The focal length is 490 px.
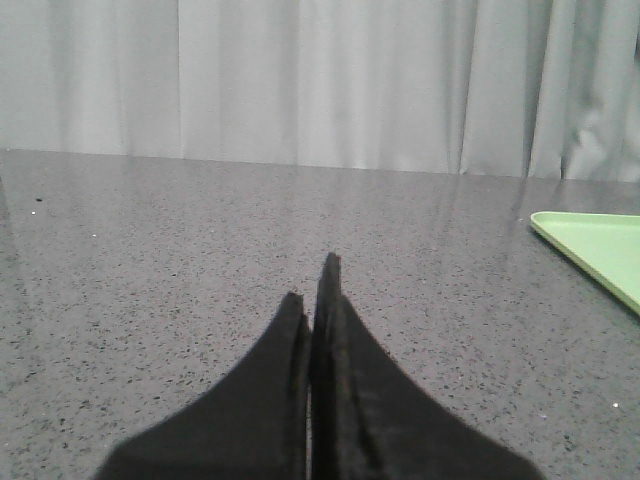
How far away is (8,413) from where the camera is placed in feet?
0.775

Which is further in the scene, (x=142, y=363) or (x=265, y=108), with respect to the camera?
(x=265, y=108)

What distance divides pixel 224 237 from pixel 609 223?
428 millimetres

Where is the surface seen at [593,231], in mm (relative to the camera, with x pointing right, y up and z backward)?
(300, -15, -543)

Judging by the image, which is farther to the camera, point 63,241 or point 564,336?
point 63,241

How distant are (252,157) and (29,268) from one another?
17.37 inches

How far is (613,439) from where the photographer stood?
241 millimetres

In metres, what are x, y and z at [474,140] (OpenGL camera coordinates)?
(0.242, 0.122, -0.775)

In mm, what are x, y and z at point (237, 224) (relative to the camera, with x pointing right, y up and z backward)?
(-87, -7, -509)

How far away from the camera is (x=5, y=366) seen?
26.9cm

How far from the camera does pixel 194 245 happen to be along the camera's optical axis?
44.7cm

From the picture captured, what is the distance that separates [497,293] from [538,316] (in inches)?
1.48

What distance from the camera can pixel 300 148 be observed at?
2.575ft

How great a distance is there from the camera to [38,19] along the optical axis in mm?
726

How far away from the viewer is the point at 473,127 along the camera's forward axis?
30.19 inches

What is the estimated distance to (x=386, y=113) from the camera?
0.768m

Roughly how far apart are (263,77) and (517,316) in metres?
0.537

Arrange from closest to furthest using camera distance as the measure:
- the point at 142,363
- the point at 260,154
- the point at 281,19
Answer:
the point at 142,363
the point at 281,19
the point at 260,154

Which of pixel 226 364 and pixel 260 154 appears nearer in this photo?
pixel 226 364

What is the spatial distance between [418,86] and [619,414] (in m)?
0.582

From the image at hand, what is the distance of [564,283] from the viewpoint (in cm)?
41.1

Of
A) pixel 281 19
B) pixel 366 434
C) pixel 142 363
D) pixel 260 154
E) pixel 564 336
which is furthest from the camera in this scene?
pixel 260 154

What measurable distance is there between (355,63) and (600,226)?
404 millimetres
